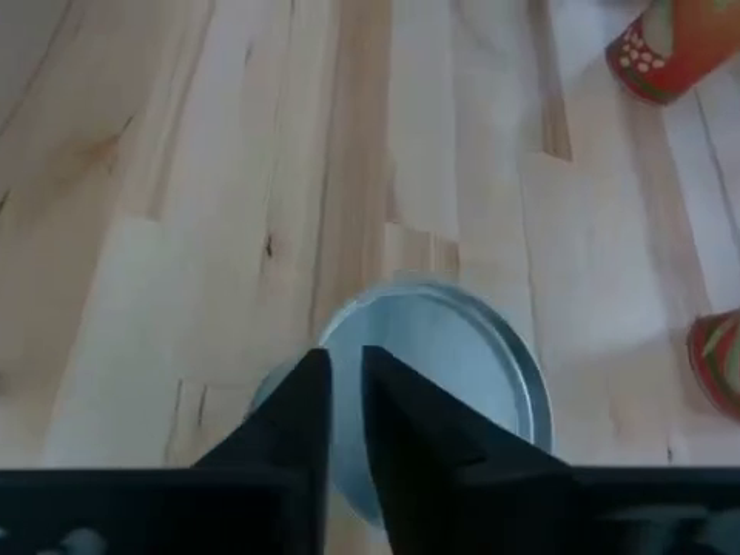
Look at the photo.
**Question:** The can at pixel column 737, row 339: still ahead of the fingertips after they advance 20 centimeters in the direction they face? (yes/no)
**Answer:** No.

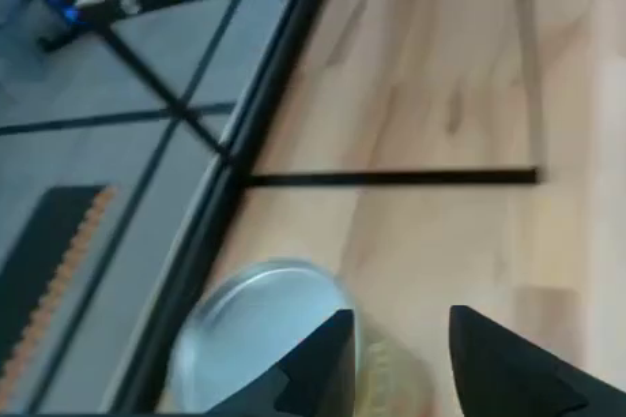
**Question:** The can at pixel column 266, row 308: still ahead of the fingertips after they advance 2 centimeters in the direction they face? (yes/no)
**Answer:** Yes.

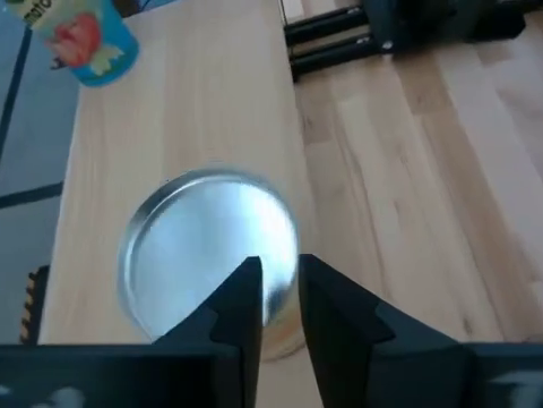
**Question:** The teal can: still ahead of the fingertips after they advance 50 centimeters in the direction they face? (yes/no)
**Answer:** No.

